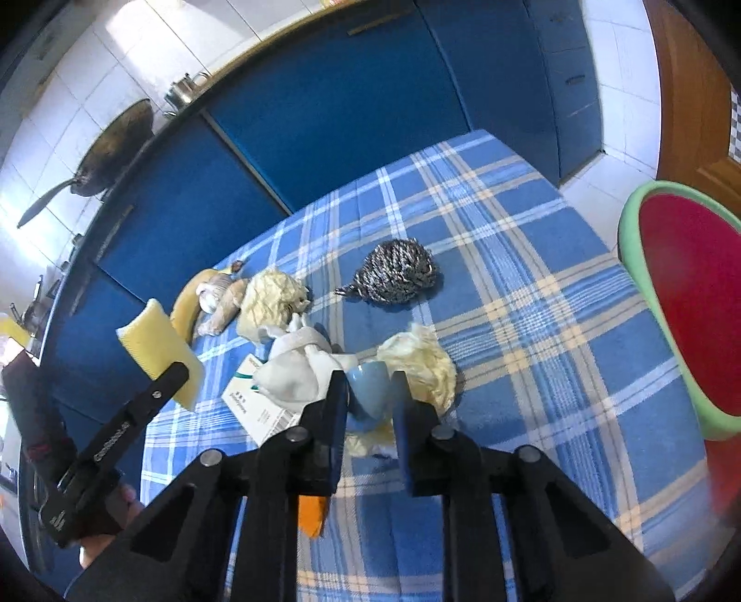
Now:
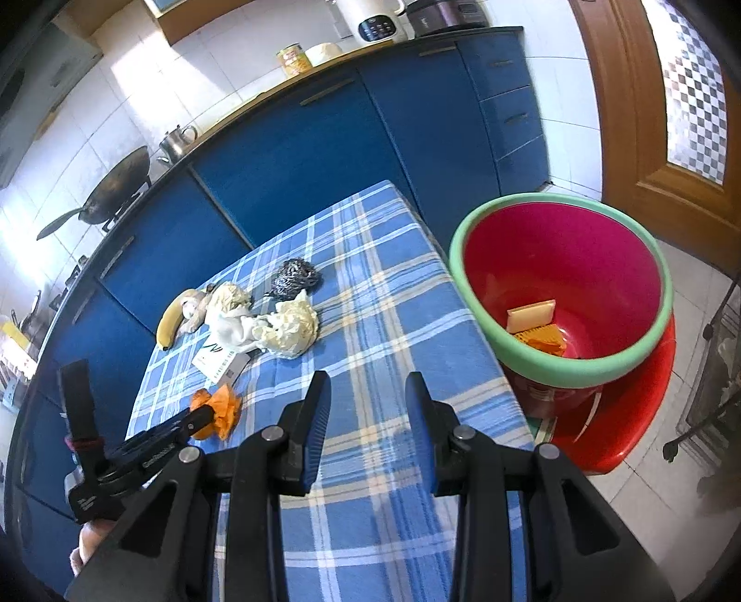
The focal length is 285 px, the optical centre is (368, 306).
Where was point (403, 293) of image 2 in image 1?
[596, 321]
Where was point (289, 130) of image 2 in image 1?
[334, 64]
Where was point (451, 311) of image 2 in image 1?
[661, 361]
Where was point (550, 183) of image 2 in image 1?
[602, 152]
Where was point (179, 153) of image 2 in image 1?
[189, 102]
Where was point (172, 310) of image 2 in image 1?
[185, 300]
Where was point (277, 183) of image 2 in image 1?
[318, 127]
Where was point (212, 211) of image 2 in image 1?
[234, 165]
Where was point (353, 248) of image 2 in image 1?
[480, 225]
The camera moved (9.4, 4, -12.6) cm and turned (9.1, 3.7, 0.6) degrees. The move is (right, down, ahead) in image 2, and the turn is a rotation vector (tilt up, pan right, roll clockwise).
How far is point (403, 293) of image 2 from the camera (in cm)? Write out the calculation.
Same point in image 1: (596, 321)
Lens distortion: too large to triangulate
Depth ≈ 26.1 cm
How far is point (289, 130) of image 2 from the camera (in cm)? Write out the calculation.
Same point in image 1: (334, 64)
Lens distortion: too large to triangulate
Depth ≈ 55.6 cm
